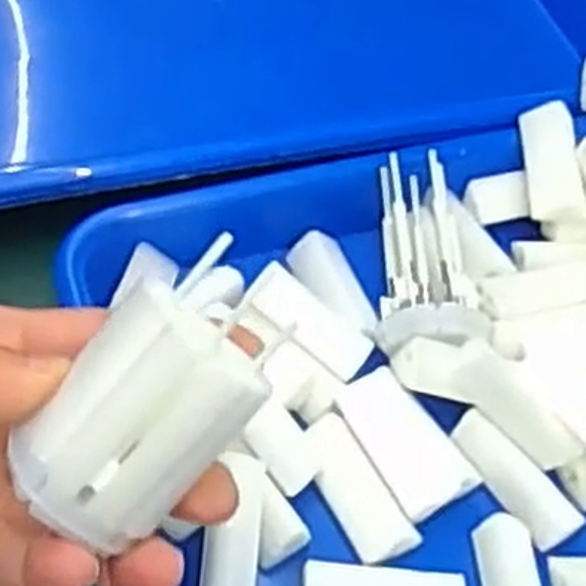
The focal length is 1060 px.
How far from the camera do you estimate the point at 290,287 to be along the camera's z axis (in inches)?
14.55

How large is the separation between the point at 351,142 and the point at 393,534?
14.9 cm

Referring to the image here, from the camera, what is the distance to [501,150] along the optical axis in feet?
1.396

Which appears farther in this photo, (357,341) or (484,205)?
(484,205)

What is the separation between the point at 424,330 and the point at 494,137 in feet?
0.339

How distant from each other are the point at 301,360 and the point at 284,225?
68 mm

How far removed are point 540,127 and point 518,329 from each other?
8.6 cm

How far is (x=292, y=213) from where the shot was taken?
1.341ft

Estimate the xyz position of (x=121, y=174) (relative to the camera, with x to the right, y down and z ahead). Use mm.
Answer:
(-64, -44, 393)

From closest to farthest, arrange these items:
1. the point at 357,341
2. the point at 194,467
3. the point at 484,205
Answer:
1. the point at 194,467
2. the point at 357,341
3. the point at 484,205

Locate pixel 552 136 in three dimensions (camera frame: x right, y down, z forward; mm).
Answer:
(99, -61, 417)

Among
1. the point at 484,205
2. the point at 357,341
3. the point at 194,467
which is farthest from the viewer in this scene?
the point at 484,205

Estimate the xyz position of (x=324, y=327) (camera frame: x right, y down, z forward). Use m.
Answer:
(0.010, 0.012, 0.371)

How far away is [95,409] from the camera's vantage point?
0.236 meters

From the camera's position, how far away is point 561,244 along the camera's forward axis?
0.412 meters

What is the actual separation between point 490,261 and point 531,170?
46mm

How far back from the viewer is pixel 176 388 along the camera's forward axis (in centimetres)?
23.6

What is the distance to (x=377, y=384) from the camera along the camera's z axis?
1.208ft

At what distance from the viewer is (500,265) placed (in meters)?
0.396

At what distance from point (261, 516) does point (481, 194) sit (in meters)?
0.162

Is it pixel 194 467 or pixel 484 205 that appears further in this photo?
pixel 484 205

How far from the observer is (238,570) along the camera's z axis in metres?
0.323
